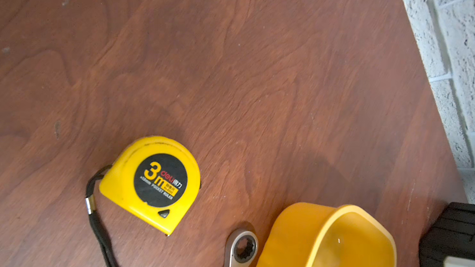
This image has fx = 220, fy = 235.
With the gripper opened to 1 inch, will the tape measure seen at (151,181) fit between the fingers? No
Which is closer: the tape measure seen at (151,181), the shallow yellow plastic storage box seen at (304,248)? The tape measure
